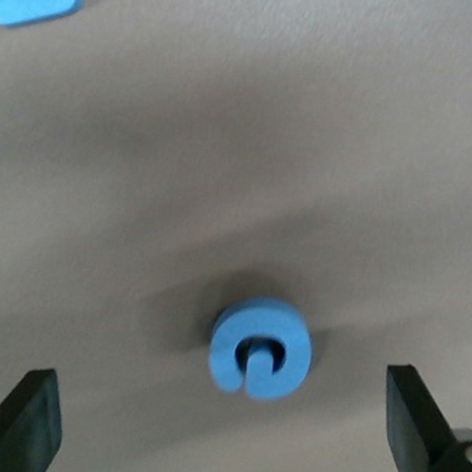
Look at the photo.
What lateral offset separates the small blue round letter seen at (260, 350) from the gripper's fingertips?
0.4 inches to the right.
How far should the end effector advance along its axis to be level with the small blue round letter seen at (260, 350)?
0.3 inches.
